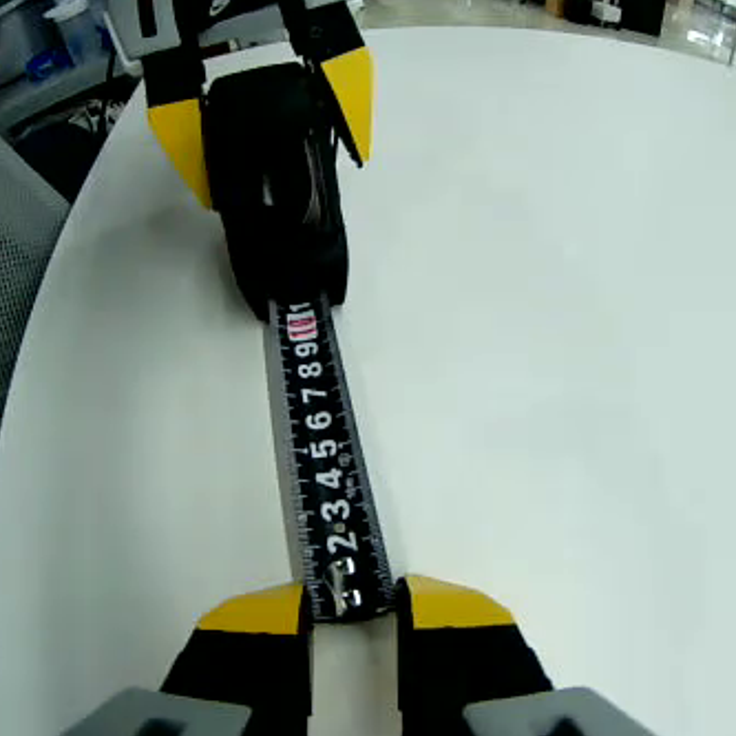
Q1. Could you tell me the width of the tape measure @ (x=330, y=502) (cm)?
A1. 2.5

